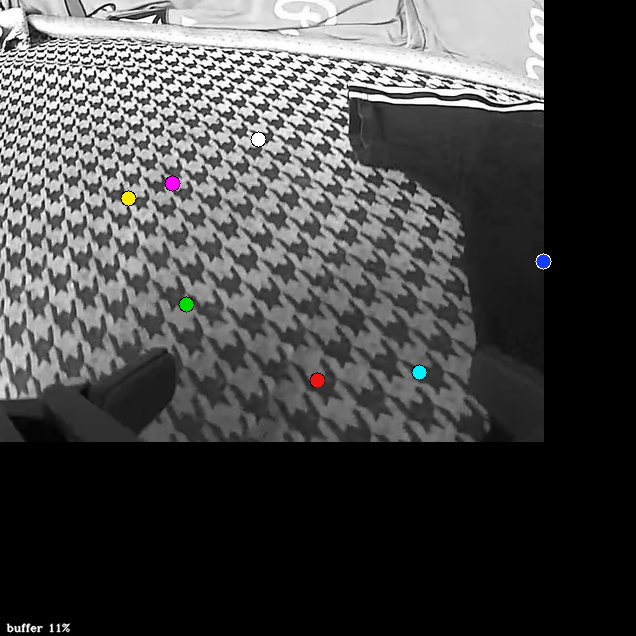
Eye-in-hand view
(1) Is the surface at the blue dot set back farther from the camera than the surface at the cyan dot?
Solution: yes
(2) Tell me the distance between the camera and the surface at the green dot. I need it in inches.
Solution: 10.4
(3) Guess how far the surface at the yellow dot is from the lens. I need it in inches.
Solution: 13.6
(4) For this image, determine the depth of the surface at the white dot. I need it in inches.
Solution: 15.7
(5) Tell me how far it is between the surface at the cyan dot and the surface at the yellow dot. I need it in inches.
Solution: 9.4
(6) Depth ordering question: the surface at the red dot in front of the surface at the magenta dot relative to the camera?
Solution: yes
